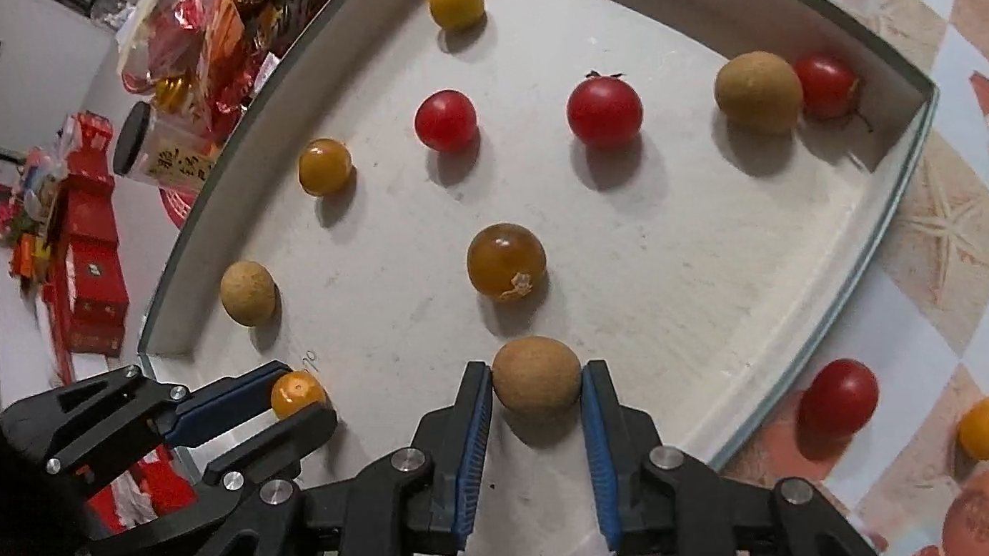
1. Facing the camera, which way do I nudge the yellow fruit @ [456, 4] so it gets nearer the red tomato @ [838, 396], my right or left?
left
2. To shift a zoomed-in viewing window from the amber fruit @ [505, 262] over to the orange fruit @ [325, 166], would the window move left or right?
left
3. Dragging a cursor across the photo from the right edge to the left edge, which would it pass first, the tan longan @ [537, 375] or the red tomato @ [838, 396]?
the red tomato
4. Moving your eyes upward from the bottom of the picture, which do you hit first: the yellow fruit @ [456, 4] or the tan longan @ [537, 375]?
the tan longan
5. A guess about which side of the orange fruit @ [325, 166] the amber fruit @ [505, 262] is on turned out correct. Which side was guessed, left or right?
right
6. When painting this scene from back to front, would the yellow fruit @ [456, 4] be painted after the red tomato @ [838, 396]?
no
